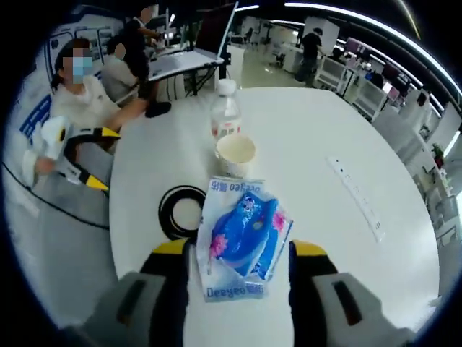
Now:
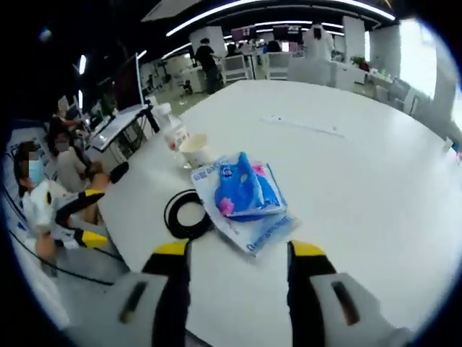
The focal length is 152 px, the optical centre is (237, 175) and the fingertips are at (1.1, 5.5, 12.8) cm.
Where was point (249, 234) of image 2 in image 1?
[218, 279]
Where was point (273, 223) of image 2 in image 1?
[245, 283]
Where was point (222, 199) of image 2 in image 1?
[219, 234]
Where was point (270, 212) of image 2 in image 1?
[251, 277]
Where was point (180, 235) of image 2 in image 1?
[167, 229]
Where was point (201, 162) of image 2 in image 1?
[231, 172]
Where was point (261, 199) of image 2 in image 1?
[255, 260]
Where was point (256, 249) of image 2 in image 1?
[213, 298]
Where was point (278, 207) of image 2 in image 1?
[262, 278]
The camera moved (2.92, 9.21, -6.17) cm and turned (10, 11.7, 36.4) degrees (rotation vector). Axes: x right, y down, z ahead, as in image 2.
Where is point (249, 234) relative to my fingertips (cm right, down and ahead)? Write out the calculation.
Same point in image 1: (218, 279)
Lens distortion: too large to triangulate
Estimated depth ≈ 21.9 cm
Right of the camera ≈ 1.9 cm
Down from the camera ≈ 9.0 cm
Offset = (right, down, depth) - fingertips = (1.9, 9.0, 21.9) - (1.1, 5.5, 12.8) = (0.8, 3.5, 9.1) cm
If I closed now, would that point be between the fingertips? no
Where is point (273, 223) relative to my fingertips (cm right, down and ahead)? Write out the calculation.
Same point in image 1: (245, 283)
Lens distortion: too large to triangulate
Estimated depth ≈ 22.9 cm
Right of the camera ≈ 5.7 cm
Down from the camera ≈ 7.6 cm
Offset = (right, down, depth) - fingertips = (5.7, 7.6, 22.9) - (1.1, 5.5, 12.8) = (4.6, 2.1, 10.1) cm
If I closed now, would that point be between the fingertips? no
